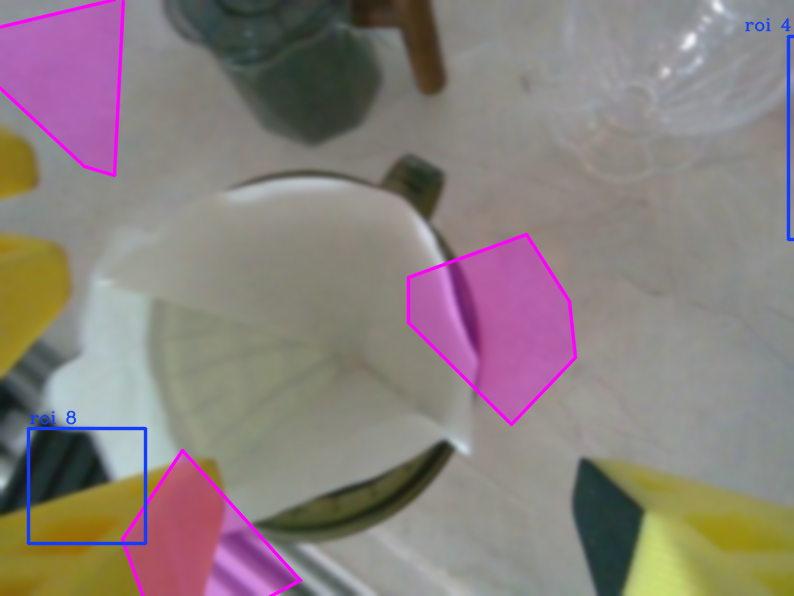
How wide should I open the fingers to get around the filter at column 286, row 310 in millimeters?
107 millimetres.

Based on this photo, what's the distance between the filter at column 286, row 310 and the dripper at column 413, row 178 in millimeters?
62 millimetres.

